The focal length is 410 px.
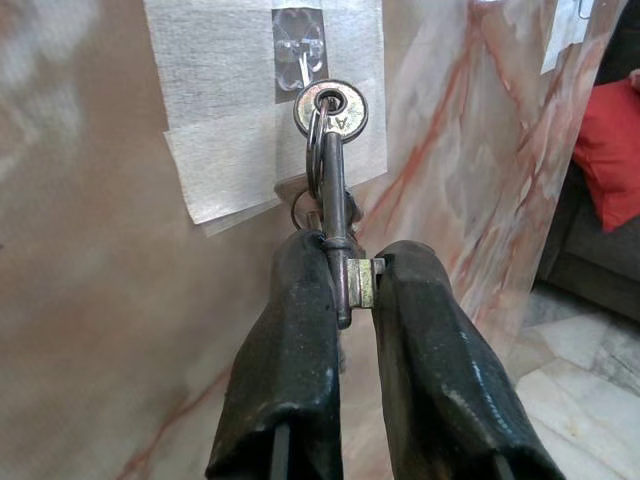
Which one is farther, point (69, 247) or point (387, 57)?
point (387, 57)

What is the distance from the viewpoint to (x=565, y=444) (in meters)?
0.913

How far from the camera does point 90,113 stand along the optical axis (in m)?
0.096

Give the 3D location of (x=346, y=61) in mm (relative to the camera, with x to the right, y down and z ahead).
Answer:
(10, -68, 150)

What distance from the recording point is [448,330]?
0.213 feet

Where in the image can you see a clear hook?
(300, 55)

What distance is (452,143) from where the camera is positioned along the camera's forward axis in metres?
0.252

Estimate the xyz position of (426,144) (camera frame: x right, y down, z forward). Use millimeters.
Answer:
(60, -55, 226)

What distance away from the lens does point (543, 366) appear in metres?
1.057

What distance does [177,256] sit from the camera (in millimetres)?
126

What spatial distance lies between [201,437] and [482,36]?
257 millimetres

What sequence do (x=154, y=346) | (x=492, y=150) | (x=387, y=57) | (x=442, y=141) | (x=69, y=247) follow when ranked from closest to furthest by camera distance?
(x=69, y=247), (x=154, y=346), (x=387, y=57), (x=442, y=141), (x=492, y=150)

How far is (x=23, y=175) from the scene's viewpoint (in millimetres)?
91

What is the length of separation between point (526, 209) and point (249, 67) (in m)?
0.417

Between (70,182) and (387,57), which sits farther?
(387,57)

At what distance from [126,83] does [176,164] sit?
0.080ft

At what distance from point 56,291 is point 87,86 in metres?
0.052

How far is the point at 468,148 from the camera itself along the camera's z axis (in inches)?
10.75
